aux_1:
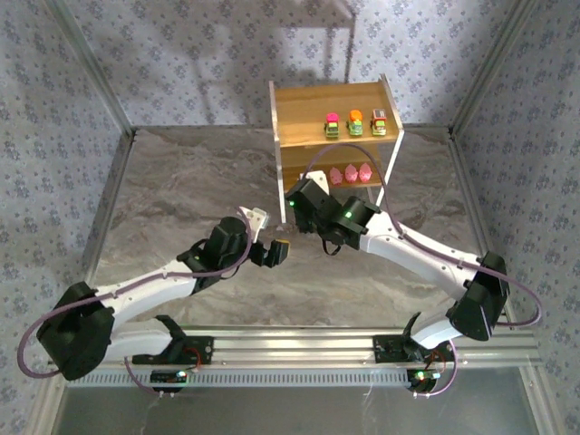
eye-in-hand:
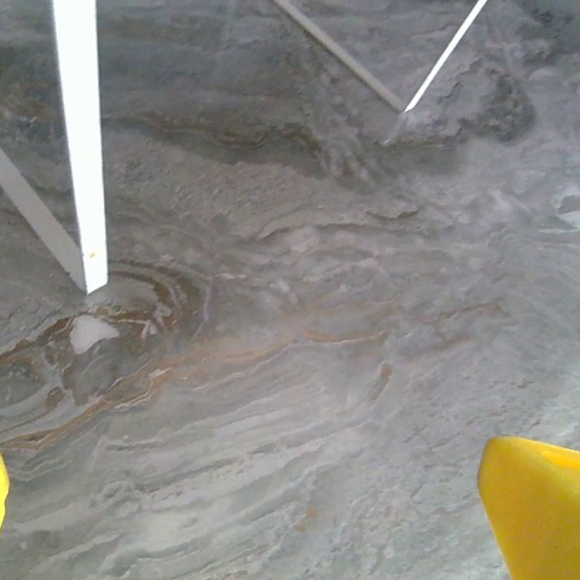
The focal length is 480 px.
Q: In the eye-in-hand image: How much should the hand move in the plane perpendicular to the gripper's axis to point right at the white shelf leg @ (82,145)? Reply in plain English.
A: 50 mm to the left and 48 mm up to line up with the white shelf leg @ (82,145).
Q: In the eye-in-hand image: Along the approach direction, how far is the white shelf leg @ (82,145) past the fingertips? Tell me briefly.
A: Roughly 88 mm ahead of the tips.
